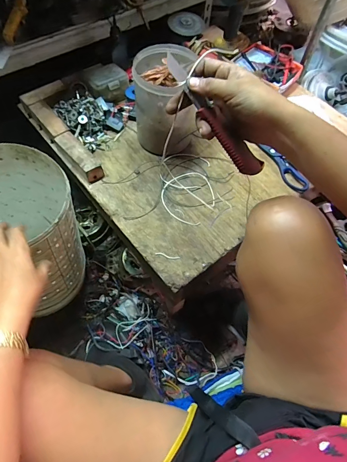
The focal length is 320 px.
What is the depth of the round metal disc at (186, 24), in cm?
83.7
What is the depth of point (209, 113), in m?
0.380
